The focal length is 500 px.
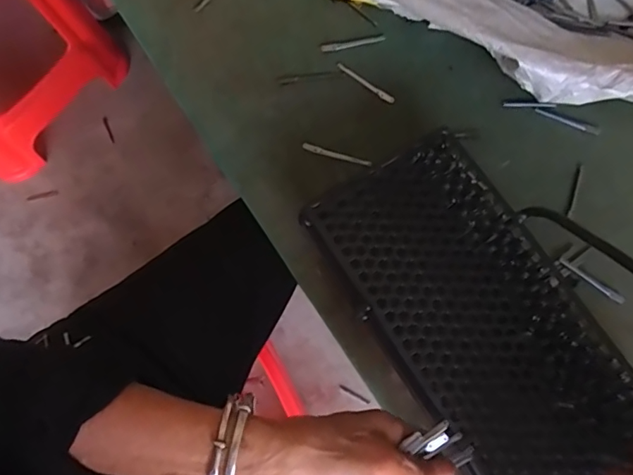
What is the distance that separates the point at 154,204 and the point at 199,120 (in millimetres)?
637

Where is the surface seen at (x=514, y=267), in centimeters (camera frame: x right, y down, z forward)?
(14.8, 2.2, 37.1)

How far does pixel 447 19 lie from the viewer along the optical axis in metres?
0.465

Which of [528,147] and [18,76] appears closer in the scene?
[528,147]

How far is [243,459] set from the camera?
27.7 cm

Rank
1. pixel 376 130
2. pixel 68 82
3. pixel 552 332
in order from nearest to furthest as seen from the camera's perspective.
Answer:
pixel 552 332 < pixel 376 130 < pixel 68 82

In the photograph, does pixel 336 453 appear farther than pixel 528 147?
No

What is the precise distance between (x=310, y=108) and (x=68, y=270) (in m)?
0.802

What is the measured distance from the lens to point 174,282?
0.533 metres

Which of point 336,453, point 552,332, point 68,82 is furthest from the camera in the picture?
point 68,82

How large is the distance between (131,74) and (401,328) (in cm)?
97.8

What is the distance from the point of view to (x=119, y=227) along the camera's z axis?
108.1 centimetres

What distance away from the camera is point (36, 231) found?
108.2 centimetres

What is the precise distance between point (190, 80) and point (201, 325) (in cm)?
25.8

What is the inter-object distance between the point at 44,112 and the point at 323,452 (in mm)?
1011

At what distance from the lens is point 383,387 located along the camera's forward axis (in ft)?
1.411

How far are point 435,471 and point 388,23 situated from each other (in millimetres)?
419

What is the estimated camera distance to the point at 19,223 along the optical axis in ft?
3.569

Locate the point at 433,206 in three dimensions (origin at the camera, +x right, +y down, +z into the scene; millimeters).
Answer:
(93, -25, 394)

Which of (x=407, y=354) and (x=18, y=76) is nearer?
(x=407, y=354)

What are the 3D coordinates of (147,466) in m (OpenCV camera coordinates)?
(-0.098, 0.133, 0.289)

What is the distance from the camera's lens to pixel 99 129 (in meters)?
1.138

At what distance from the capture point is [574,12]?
51.9cm
